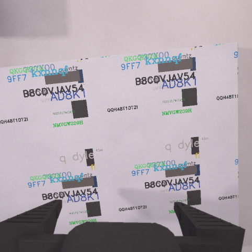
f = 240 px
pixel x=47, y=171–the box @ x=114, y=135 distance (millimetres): 66
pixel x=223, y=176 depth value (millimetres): 223
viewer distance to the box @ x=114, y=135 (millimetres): 208
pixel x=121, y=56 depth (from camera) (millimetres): 196
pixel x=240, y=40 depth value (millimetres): 235
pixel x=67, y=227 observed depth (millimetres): 223
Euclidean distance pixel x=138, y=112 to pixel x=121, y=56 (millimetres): 47
